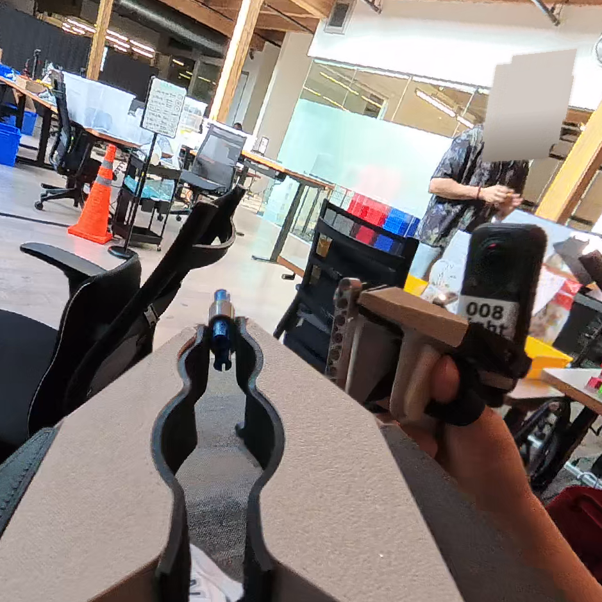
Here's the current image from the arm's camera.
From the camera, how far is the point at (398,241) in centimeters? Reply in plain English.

The distance between the lens and the point at (398,241) is 180.9 centimetres.

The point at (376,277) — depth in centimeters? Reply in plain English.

In this image, the depth of the point at (376,277) is roughly 187.4 centimetres.

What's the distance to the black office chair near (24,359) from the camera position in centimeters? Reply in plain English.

The range from the camera to the black office chair near (24,359) is 113.5 centimetres.

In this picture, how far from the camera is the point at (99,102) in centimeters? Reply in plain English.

The distance from the camera to the point at (99,102) comes out to 405.4 centimetres.

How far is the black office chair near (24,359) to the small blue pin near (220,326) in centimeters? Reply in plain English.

A straight line from the black office chair near (24,359) to the small blue pin near (220,326) would be 119.2 centimetres long.

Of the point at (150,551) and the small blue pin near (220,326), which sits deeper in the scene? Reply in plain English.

Of the two, the point at (150,551) and the small blue pin near (220,326), the farther is the small blue pin near (220,326).

